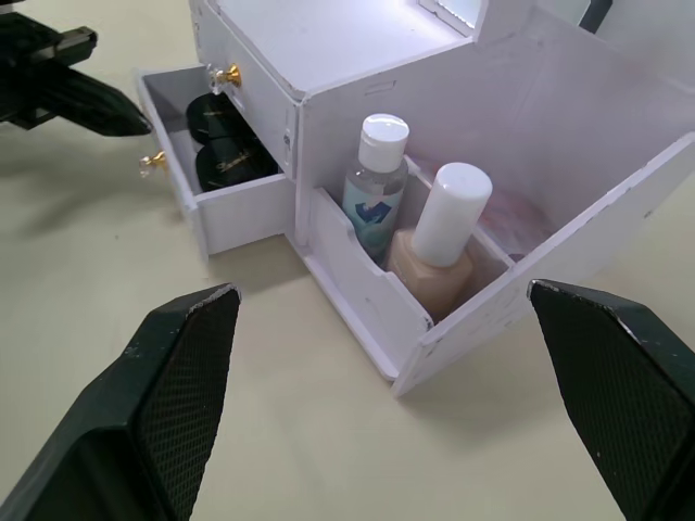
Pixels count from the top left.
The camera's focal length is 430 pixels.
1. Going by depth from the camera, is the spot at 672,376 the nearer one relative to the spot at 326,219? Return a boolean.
true
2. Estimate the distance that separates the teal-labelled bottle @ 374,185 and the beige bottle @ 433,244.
Looks like 46 millimeters.
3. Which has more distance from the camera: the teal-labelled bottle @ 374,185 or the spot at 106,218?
the spot at 106,218
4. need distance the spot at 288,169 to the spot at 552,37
Around 192 millimeters.
